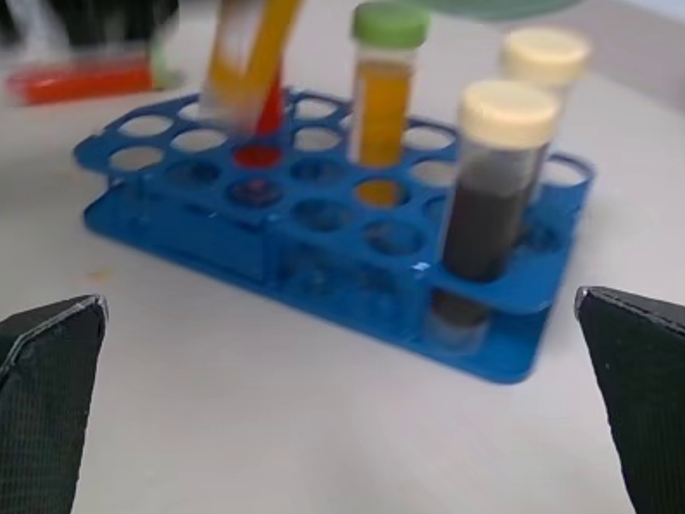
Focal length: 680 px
* **nearer item, pixel (x=156, y=263) vs pixel (x=168, y=511):** pixel (x=168, y=511)
* **range delta pixel (x=121, y=157) minus pixel (x=330, y=321) (millimeters):** 48
* **est. distance pixel (x=121, y=157) to pixel (x=156, y=263) (millimeters):** 64
* **distance from camera to pixel (x=383, y=23) (millimeters):** 291
* **viewer distance to pixel (x=257, y=483) (millimeters):** 244
* **measured depth of pixel (x=378, y=40) (millimeters):** 293
